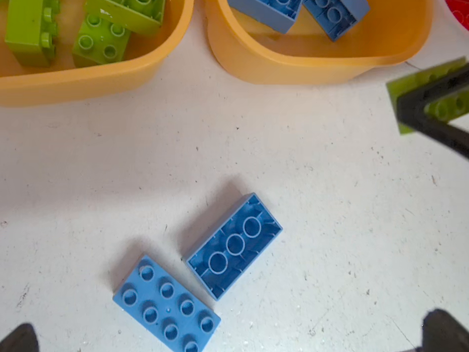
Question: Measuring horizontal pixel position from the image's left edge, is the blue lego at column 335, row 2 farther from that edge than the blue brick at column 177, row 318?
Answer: Yes.

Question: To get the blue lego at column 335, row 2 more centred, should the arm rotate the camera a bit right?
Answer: Yes.

